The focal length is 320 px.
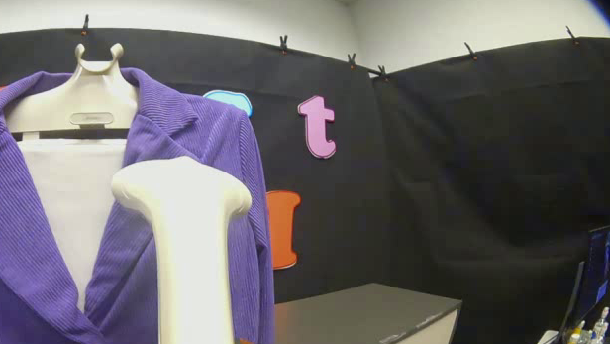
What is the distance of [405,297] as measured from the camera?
30.54 inches

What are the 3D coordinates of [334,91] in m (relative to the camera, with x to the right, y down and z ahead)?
(0.148, -0.408, 1.420)

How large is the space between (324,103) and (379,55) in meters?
1.170

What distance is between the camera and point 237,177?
380 millimetres

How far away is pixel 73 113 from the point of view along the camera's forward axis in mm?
293

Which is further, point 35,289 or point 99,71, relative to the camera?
point 99,71

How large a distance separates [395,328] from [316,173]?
795mm

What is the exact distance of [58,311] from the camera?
19.6cm

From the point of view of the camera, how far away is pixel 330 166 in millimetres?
1308

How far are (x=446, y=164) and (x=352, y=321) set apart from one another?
1.034 metres

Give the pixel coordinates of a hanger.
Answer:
(79, 103)

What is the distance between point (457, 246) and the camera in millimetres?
1300

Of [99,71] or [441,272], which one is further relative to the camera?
[441,272]

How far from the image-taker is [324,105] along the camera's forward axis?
1363mm

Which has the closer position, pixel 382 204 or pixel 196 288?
pixel 196 288

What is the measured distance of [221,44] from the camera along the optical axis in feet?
3.836

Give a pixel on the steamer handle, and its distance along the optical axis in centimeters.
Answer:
(192, 325), 10.0 centimeters

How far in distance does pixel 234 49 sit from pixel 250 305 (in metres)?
1.147

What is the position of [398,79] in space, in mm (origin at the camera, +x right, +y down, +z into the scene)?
(508, -541, 1571)
